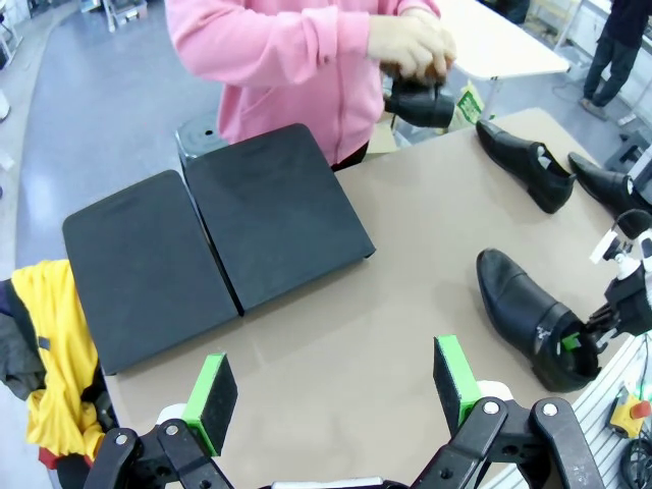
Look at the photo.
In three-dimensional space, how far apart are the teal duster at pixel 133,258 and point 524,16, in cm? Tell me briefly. The camera can't see the teal duster from here.
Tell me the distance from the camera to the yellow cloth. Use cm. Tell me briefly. About 67.5 centimeters.
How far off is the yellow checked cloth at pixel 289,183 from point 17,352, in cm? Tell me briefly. I can't spot any yellow checked cloth.
